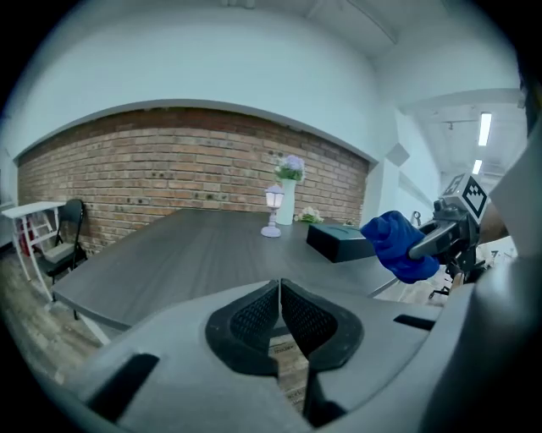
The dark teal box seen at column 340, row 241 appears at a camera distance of 0.298 m.
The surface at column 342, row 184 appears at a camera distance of 1.114 m.
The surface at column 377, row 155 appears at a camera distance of 1.031 m.
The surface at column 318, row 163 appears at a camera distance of 0.987 m.
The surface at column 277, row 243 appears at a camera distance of 0.403 m.
